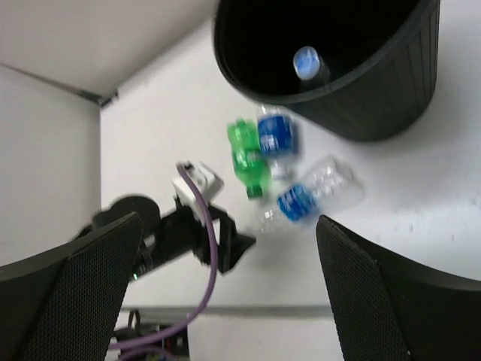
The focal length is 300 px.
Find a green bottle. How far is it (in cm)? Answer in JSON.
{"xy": [251, 168], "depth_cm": 56.9}
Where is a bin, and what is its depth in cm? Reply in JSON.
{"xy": [374, 29], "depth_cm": 45.9}
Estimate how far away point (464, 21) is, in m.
0.428
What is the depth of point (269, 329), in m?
0.553
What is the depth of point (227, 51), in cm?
35.3
